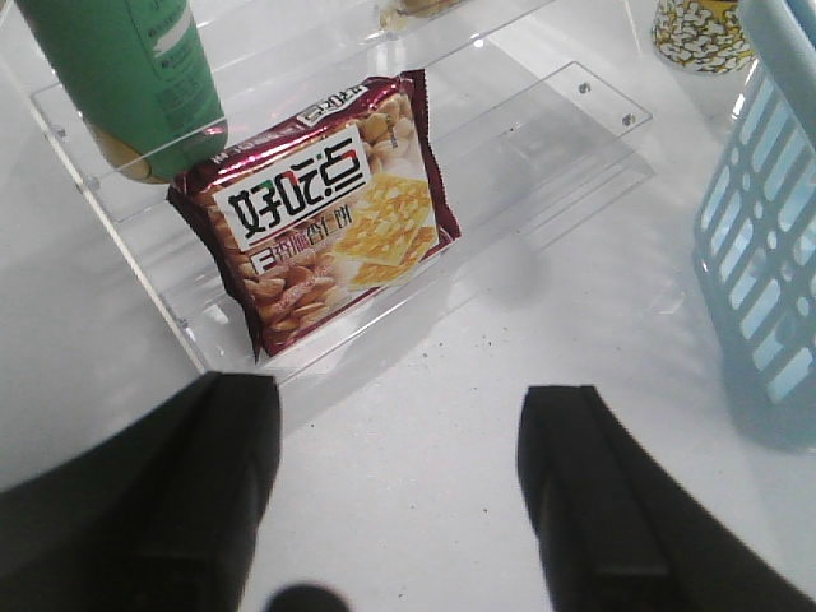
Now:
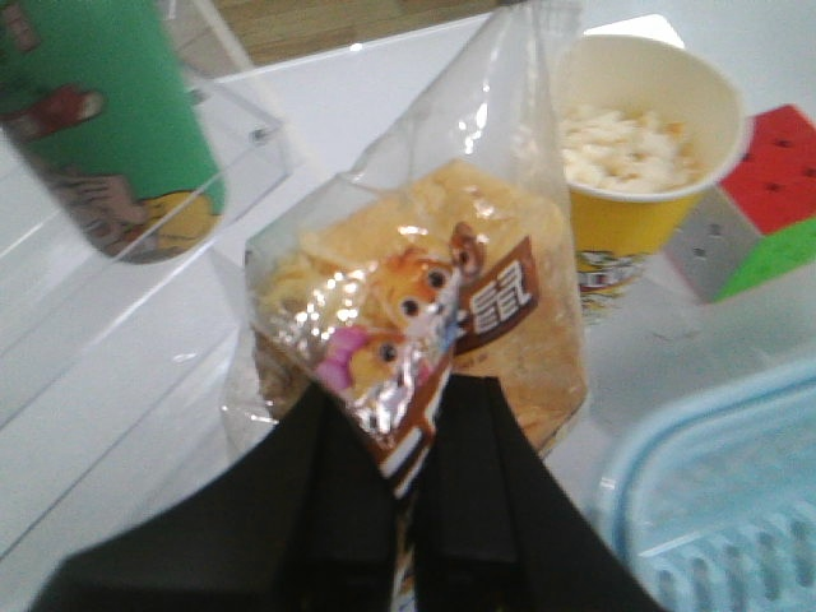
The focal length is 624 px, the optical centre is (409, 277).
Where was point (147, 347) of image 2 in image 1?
[338, 20]
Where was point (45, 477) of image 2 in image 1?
[246, 81]
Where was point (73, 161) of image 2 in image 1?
out of view
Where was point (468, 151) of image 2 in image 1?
out of view
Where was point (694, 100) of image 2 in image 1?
out of view
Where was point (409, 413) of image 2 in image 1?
out of view
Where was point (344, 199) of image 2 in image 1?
out of view
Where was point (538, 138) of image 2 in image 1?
out of view
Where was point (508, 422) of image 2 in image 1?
on the gripper
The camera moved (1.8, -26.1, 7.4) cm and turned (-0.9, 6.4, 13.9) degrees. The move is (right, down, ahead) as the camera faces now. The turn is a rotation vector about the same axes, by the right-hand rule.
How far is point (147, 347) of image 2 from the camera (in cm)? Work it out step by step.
In image 1: (338, 20)
Lens distortion: small
Corrected for the turn = (338, 20) rotated by (0.9, -6.4, -13.9) degrees = (203, 36)
Shift in y = 36 - 347 = -311 px
Pixels from centre = 36 - 277 = -241 px
Depth = (focal length * move down - pixels from centre * move ahead) / shift = (624 * (-26.1) - (-241) * 7.4) / (-311) = (-16286.4 - (-1783.4)) / (-311) = -14503 / (-311) = 46.6 cm
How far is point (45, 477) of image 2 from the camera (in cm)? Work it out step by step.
In image 1: (246, 81)
Lens distortion: small
Corrected for the turn = (246, 81) rotated by (0.9, -6.4, -13.9) degrees = (122, 118)
Shift in y = 118 - 477 = -359 px
Pixels from centre = 118 - 277 = -159 px
Depth = (focal length * move down - pixels from centre * move ahead) / shift = (624 * (-26.1) - (-159) * 7.4) / (-359) = (-16286.4 - (-1176.6)) / (-359) = -15109.8 / (-359) = 42.1 cm
